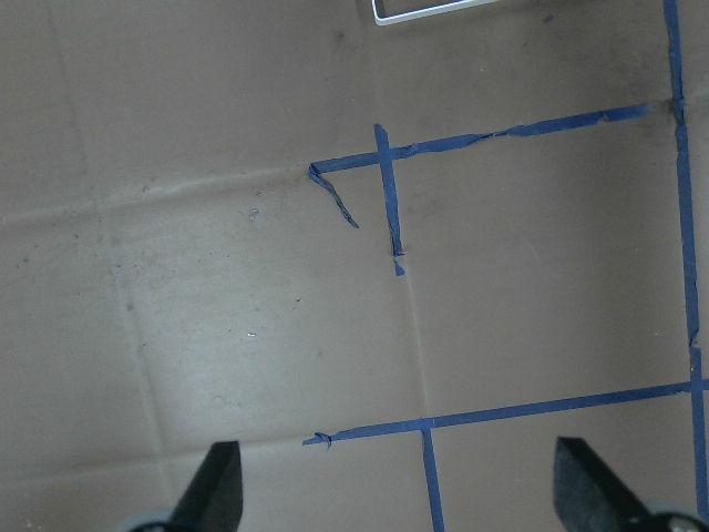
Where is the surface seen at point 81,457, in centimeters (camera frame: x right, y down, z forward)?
(-26.4, 18.3, 49.2)

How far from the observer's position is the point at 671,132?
420 mm

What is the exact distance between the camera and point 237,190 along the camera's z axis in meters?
0.443

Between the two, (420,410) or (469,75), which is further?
(420,410)

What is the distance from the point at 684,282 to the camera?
0.439 meters

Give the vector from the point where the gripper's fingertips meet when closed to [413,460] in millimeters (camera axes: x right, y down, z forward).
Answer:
(41, 123, 318)

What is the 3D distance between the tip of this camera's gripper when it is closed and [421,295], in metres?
0.296

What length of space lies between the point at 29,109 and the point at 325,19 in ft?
0.864

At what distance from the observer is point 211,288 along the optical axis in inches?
18.04

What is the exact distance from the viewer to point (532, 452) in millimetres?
472

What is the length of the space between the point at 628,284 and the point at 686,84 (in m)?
0.167

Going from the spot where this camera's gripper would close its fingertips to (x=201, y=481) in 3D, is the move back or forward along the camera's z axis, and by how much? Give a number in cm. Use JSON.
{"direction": "back", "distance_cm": 3.8}

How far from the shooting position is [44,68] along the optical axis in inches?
16.99

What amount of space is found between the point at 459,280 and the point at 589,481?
0.329 meters

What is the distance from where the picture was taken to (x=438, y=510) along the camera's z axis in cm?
48.6

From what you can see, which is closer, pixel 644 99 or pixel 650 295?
pixel 644 99

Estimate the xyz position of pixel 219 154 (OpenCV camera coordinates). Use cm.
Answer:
(-11.6, -9.5, 43.8)

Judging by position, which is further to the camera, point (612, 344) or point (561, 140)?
point (612, 344)

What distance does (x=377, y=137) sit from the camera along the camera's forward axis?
0.430 m

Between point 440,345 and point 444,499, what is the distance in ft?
0.496

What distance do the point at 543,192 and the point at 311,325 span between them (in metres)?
0.229

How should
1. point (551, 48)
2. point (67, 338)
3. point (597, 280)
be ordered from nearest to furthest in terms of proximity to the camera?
point (551, 48) < point (597, 280) < point (67, 338)

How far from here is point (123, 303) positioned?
463 millimetres

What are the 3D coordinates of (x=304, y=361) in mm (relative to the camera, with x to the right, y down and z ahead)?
(-48, 87, 466)

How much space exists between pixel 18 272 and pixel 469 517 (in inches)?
18.59

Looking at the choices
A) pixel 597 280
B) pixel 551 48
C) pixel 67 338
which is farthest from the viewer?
pixel 67 338

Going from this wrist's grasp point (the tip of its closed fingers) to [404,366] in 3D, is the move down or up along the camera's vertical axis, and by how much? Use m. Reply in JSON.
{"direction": "down", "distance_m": 0.032}
